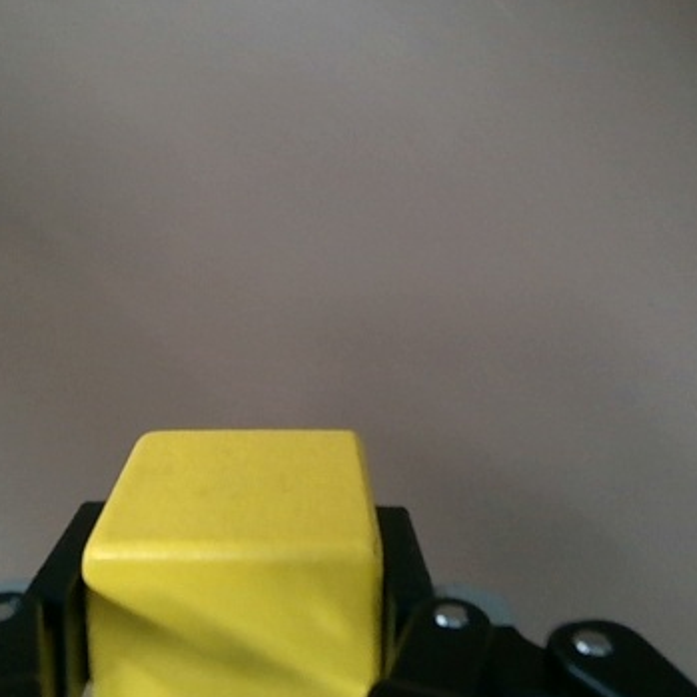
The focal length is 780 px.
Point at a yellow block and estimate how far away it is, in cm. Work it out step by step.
Location: (230, 558)
Edge pixels: (88, 587), (380, 587)
Apparent size = 380 - 88 = 292 px
Physical size: about 4.7 cm
Depth = focal length * physical size / apparent size = 780 * 4.7 / 292 = 12.6 cm
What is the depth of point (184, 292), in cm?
38.7
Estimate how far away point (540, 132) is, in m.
0.35
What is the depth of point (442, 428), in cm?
37.4
